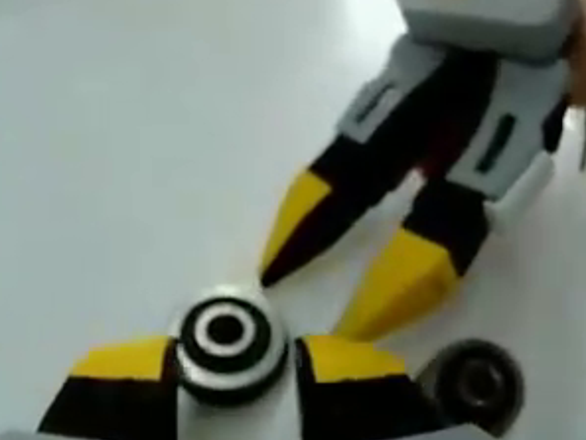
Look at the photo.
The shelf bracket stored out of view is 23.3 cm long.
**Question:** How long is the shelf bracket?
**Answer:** 23.3 cm

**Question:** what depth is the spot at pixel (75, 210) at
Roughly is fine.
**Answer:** 0.19 metres.

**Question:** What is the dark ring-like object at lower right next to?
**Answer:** It is next to the right finger of the gripper at the bottom edge.

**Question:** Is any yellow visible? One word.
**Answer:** Yes

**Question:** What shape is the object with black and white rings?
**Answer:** It is round.

